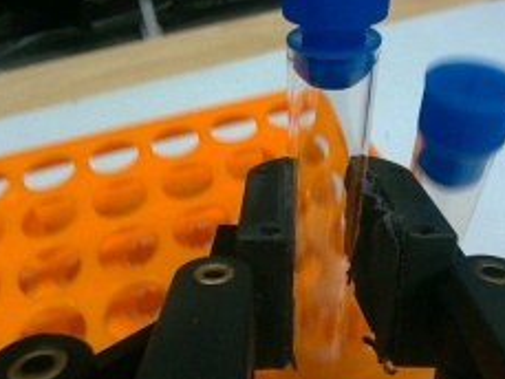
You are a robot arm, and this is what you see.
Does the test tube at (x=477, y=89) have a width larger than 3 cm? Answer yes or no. no
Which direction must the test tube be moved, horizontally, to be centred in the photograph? left
